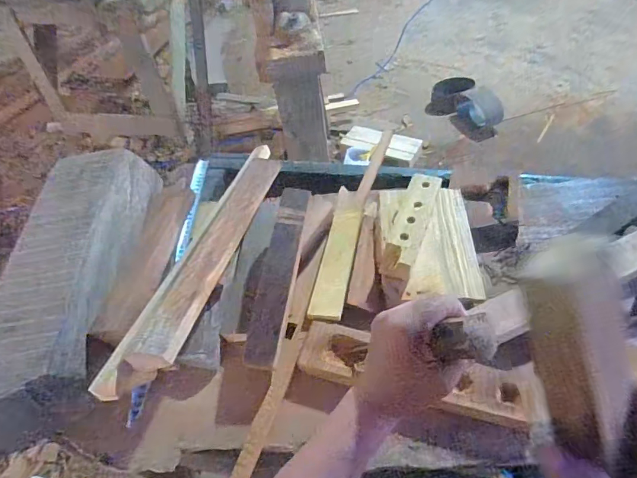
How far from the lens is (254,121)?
209.5cm

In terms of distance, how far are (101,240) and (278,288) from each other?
10.78 inches

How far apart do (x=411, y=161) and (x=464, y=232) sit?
130.8 centimetres

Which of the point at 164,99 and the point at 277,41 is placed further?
the point at 164,99

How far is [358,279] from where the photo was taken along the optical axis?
1.825ft

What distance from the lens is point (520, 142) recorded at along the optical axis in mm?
1962

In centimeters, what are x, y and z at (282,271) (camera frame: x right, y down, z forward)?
(-4.4, 4.1, 53.0)

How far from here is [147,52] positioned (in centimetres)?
211.1

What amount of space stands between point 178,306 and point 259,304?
9.2 centimetres

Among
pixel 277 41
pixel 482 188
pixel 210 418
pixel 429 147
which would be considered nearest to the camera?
pixel 210 418

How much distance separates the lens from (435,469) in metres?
0.418

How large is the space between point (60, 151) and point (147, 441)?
98.02 inches

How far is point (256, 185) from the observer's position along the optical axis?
0.685 m

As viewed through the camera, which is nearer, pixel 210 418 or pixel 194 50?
pixel 210 418

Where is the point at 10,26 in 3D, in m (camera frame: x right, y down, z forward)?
(-1.572, -1.084, 2.241)

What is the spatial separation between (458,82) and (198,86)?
140.6cm

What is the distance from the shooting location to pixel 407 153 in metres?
1.819

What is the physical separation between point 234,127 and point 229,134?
4.1cm

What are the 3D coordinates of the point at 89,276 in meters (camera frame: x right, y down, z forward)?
(-0.293, 0.048, 0.558)

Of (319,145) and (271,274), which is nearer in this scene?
(271,274)

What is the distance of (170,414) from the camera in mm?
496

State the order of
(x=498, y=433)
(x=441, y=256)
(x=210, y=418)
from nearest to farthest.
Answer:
(x=498, y=433) < (x=210, y=418) < (x=441, y=256)

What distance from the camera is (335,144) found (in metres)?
2.006
